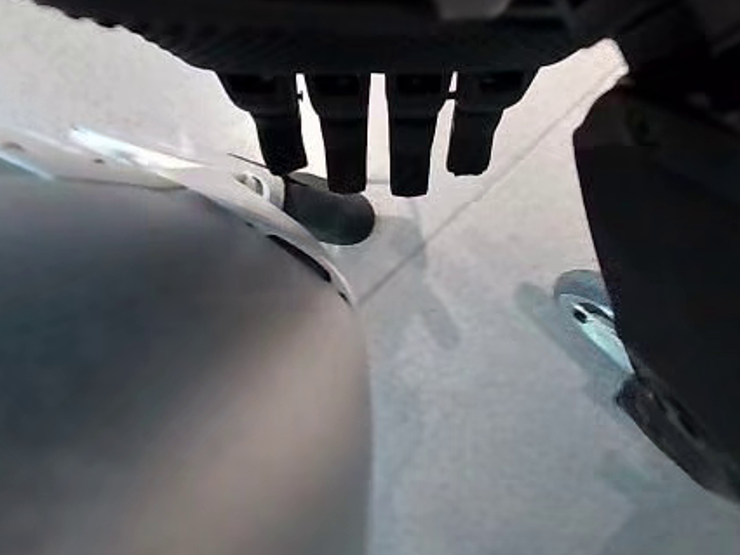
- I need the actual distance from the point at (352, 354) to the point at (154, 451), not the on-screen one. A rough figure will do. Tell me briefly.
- Roughly 0.07 metres.
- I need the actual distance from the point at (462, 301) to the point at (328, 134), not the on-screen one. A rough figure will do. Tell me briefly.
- Roughly 0.51 metres.
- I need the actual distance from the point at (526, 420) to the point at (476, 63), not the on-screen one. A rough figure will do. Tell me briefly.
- Roughly 0.64 metres.
